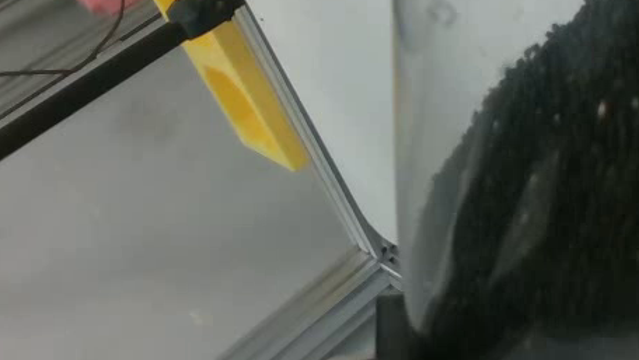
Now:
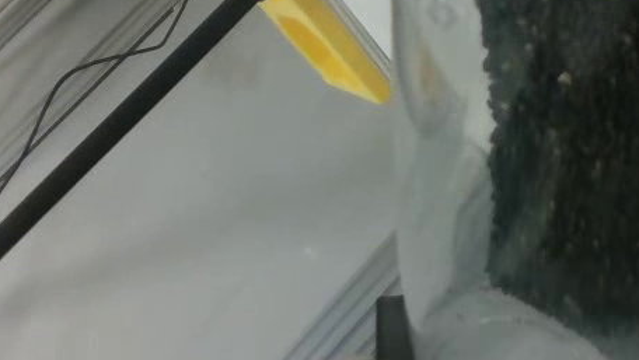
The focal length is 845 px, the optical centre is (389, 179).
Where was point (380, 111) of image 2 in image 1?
[292, 184]
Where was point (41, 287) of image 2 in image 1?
out of view
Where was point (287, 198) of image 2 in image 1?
[180, 258]
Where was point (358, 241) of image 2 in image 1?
[246, 311]
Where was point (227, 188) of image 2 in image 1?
[118, 239]
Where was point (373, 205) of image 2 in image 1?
[269, 276]
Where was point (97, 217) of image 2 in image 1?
out of view
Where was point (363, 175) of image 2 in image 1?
[264, 245]
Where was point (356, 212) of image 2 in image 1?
[250, 281]
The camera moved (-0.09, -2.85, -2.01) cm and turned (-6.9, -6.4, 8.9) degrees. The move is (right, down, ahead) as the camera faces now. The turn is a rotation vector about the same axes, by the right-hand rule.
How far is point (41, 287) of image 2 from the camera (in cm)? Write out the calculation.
Same point in image 1: out of view, so can't triangulate
Estimated depth ≈ 143.1 cm
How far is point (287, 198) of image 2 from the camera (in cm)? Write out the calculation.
Same point in image 1: (180, 258)
Lens distortion: small
Without the rotation = (180, 258) rotated by (6.9, 6.4, -8.9) degrees = (285, 179)
Shift in y = 179 − 198 = -19 px
Pixels from centre = 179 − 179 = 0 px
Depth = (focal length × move down − pixels from centre × move ahead) ÷ shift = (845 × (-2.85) − 0 × (-2.01)) ÷ (-19) = (-2408.25 − 0) ÷ (-19) = -2408.25 ÷ (-19) = 126.8 cm
